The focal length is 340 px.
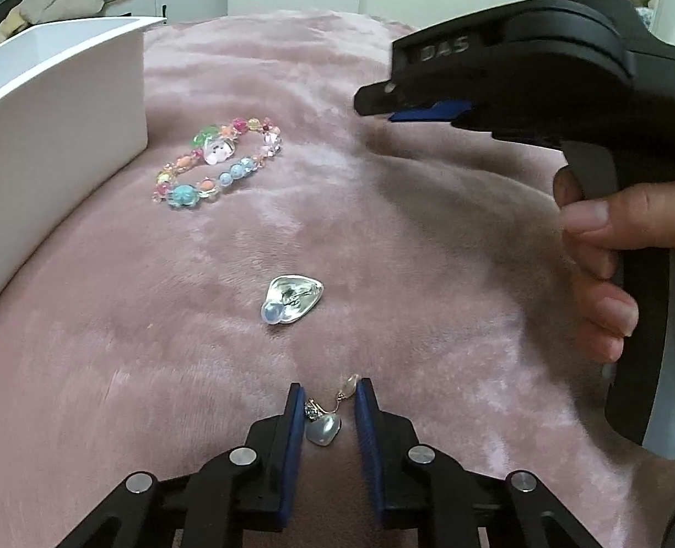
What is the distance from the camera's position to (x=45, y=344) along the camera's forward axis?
10.3 centimetres

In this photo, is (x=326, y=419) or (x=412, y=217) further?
(x=412, y=217)

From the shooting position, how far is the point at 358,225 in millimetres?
164

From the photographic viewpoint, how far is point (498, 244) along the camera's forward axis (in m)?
0.162

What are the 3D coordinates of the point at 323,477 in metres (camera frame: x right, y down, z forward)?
(-0.004, 0.065, 0.095)

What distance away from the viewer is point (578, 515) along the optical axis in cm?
8.4

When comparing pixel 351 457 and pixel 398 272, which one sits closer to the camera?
pixel 351 457

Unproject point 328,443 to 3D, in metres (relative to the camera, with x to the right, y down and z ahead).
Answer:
(-0.003, 0.056, 0.102)

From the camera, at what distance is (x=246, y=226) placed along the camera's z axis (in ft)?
0.511

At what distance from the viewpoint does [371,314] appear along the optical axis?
0.135 m

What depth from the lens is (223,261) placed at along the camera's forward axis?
14.2 centimetres

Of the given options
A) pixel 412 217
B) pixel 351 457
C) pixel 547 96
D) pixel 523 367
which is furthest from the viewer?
pixel 412 217

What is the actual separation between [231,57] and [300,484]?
331mm

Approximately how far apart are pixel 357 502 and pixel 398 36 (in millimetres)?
441

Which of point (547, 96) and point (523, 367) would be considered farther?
point (523, 367)

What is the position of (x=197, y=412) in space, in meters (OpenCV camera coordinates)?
(-0.048, 0.047, 0.103)

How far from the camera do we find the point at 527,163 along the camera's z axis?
0.209 meters

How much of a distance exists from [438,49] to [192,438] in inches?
6.04

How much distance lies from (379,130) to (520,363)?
0.167 metres

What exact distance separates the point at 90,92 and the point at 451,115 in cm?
18.8

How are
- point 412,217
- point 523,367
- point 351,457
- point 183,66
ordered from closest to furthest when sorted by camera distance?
point 351,457 → point 523,367 → point 412,217 → point 183,66

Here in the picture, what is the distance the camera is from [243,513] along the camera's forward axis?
5.9 centimetres

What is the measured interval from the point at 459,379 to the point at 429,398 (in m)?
0.015
